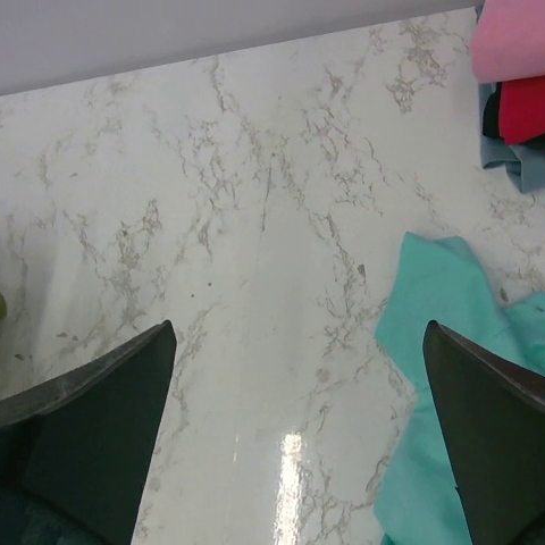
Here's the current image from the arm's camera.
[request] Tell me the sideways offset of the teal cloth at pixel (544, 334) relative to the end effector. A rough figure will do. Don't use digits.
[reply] Twenty centimetres right.
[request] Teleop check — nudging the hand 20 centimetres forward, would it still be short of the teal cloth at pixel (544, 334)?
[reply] No.
